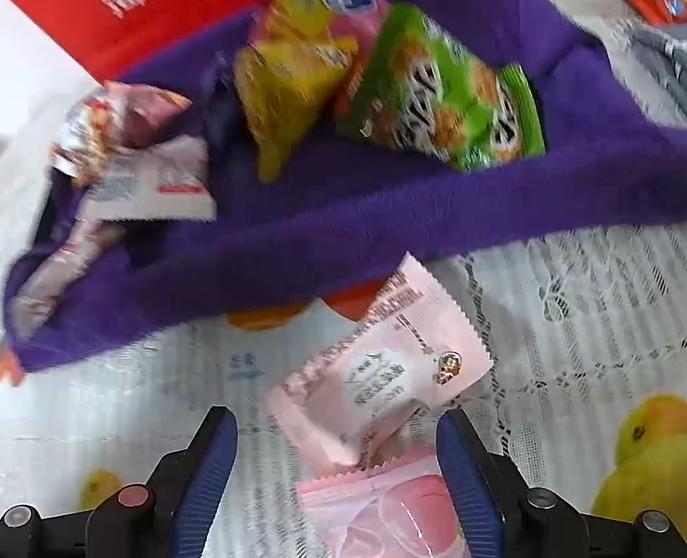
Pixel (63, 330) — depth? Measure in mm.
175 mm
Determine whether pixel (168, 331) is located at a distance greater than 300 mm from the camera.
nope
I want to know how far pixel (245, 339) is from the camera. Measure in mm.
170 mm
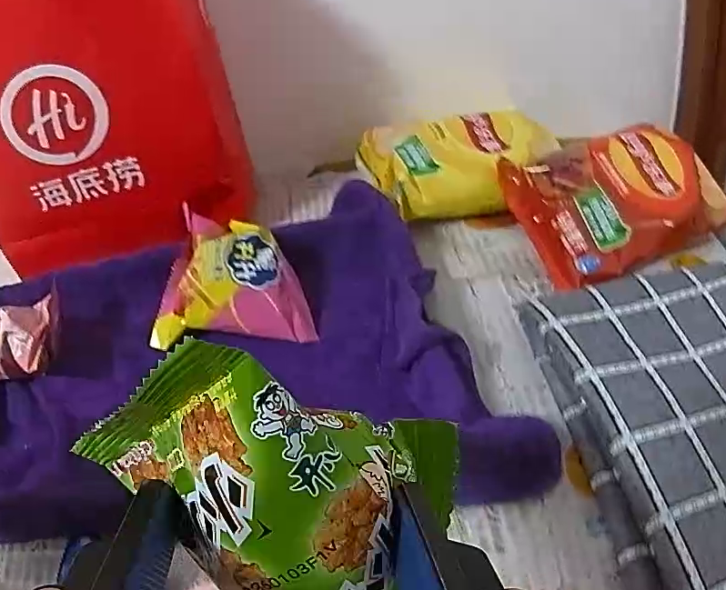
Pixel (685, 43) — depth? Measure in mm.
482 mm
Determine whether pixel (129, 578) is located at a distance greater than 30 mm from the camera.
yep
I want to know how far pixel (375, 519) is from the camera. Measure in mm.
98 mm
